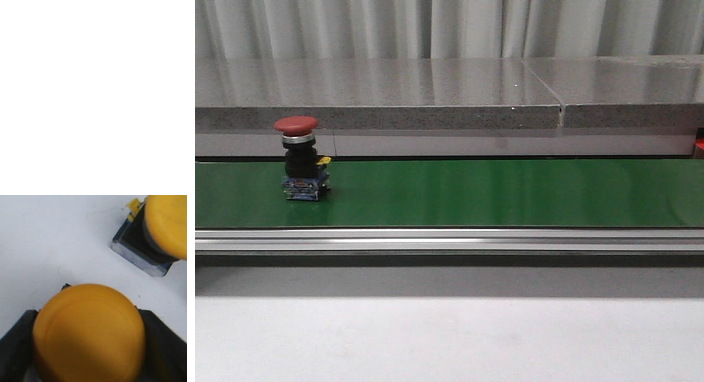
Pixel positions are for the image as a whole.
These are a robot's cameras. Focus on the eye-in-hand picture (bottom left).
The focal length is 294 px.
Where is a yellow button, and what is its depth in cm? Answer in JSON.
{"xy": [88, 351], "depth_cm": 9.9}
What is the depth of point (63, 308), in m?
0.102
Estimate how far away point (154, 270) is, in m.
0.172
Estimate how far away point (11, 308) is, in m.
0.176
